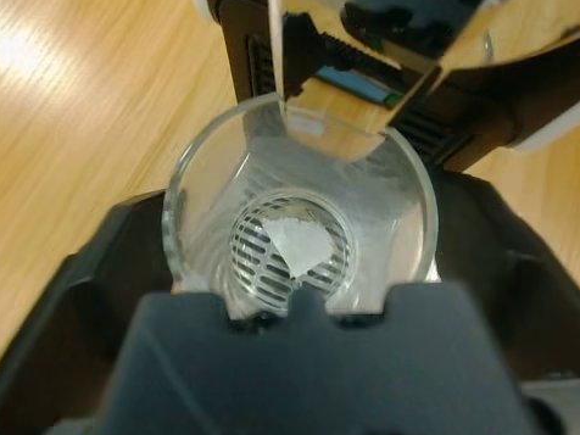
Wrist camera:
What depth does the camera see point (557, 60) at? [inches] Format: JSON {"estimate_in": 2.9}
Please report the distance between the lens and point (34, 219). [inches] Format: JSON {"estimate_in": 7.8}
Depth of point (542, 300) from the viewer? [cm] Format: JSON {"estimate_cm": 7.2}
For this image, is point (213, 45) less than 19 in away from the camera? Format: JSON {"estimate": true}
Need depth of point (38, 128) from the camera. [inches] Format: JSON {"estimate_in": 8.3}
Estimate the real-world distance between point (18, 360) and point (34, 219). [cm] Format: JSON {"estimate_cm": 16.5}
